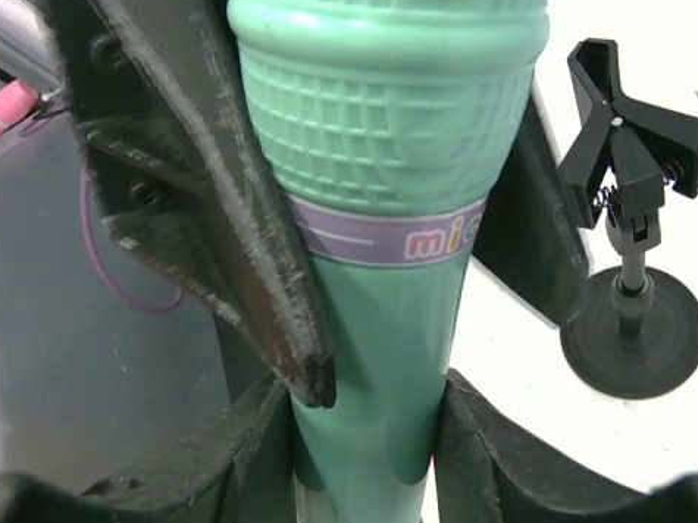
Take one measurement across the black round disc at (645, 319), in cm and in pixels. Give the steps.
Actual size ~ 10.9 cm
Opposite edges: (603, 393), (670, 276)
Apparent size = sqrt((670 - 603)**2 + (393 - 276)**2) = 135 px
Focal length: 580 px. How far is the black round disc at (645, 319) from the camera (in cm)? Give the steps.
Distance from the camera = focal length * actual size / apparent size = 580 * 10.9 / 135 = 46.8 cm
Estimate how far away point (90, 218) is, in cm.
75.9
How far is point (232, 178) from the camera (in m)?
0.084
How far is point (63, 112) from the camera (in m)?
0.826
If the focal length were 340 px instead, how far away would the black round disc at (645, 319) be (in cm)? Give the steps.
Distance from the camera = focal length * actual size / apparent size = 340 * 10.9 / 135 = 27.5 cm
